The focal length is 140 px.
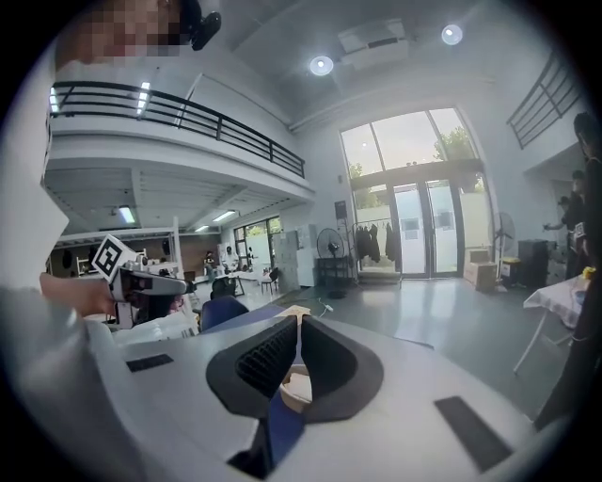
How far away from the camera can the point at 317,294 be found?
3.198 m

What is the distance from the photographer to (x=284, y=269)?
4.321 meters

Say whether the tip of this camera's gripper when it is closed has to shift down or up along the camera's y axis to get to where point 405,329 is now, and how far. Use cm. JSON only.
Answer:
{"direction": "down", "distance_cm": 111.0}

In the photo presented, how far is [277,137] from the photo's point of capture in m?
3.289

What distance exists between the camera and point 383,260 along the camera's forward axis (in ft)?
11.050

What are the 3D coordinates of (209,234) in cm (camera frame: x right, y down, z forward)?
(-418.8, -39.4, 580.7)

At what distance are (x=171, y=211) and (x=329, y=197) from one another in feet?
15.239

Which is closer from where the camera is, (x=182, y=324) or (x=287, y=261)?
(x=182, y=324)

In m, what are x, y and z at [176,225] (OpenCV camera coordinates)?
(-1.511, -0.219, 1.386)

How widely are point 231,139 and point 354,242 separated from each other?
11.679ft

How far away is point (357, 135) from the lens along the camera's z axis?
3379mm

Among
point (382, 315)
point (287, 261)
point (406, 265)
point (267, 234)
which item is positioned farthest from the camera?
point (267, 234)

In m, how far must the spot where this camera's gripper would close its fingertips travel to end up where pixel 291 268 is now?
4.124

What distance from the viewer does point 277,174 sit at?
108.06 inches

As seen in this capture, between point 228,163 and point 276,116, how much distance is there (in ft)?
8.961

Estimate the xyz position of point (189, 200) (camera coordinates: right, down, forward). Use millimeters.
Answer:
(-2826, -1102, 2967)

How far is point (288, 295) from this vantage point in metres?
3.742

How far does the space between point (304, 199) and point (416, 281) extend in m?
3.585

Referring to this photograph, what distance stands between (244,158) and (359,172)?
9.756 feet

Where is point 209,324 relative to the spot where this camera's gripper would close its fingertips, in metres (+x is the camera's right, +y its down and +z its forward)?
(-0.767, 0.629, 0.872)

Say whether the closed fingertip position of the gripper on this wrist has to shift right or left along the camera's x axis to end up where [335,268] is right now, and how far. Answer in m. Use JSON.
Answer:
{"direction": "right", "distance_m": 0.841}

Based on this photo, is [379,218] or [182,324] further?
[379,218]

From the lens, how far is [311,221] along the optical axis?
409.2 cm

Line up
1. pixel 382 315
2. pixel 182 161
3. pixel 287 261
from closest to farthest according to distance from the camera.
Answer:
pixel 182 161
pixel 382 315
pixel 287 261

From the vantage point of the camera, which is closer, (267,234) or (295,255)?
(295,255)

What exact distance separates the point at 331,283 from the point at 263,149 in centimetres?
361.7

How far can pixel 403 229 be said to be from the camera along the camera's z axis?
10.149ft
